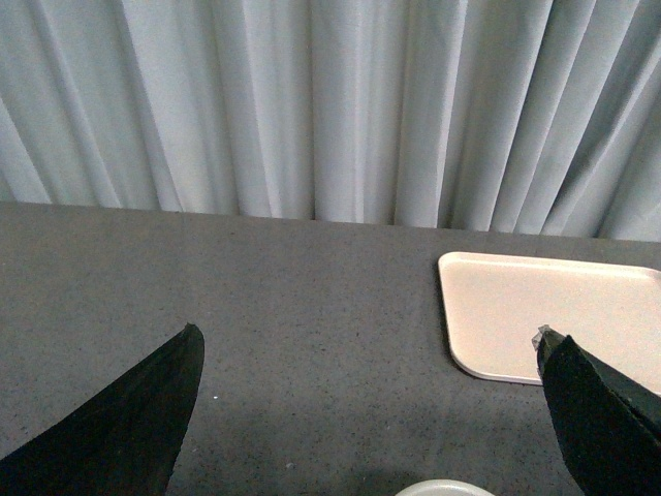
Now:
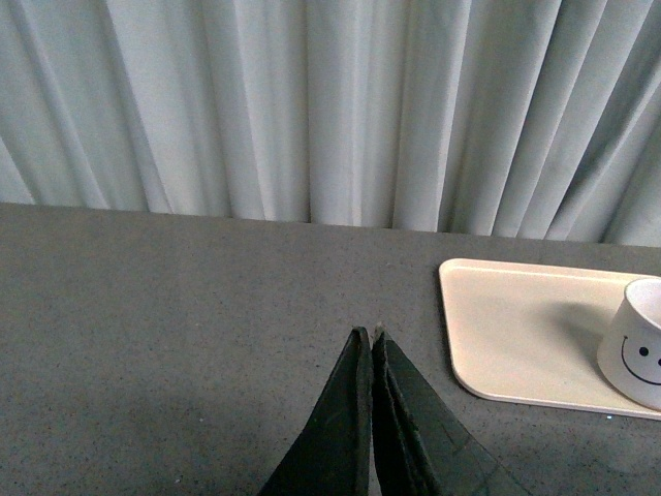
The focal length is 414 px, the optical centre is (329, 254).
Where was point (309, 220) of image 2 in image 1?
[313, 217]
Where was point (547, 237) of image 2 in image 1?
[543, 232]
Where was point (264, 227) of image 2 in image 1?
[271, 224]
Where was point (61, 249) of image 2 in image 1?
[78, 245]
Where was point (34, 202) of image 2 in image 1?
[51, 201]
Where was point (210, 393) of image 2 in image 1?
[223, 373]
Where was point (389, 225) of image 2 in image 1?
[391, 222]
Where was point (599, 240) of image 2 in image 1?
[593, 235]
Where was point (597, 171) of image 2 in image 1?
[589, 167]
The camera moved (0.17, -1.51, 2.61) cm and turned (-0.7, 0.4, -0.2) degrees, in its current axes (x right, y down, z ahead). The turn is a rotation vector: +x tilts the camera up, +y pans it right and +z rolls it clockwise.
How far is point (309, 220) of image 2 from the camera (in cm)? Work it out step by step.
Match in image 1: (313, 217)
Lens distortion: small
With the camera's turn undone = (313, 217) rotated by (0.7, -0.4, 0.2) degrees = (310, 212)
Disparity in y = 212 − 220 = -8 px, too small to triangulate
Depth ≈ 68.4 cm
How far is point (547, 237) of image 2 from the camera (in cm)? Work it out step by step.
Match in image 1: (543, 232)
Lens distortion: small
With the camera's turn undone = (543, 232) rotated by (0.7, -0.4, 0.2) degrees = (540, 228)
Disparity in y = 228 − 237 = -9 px, too small to triangulate
Depth ≈ 63.1 cm
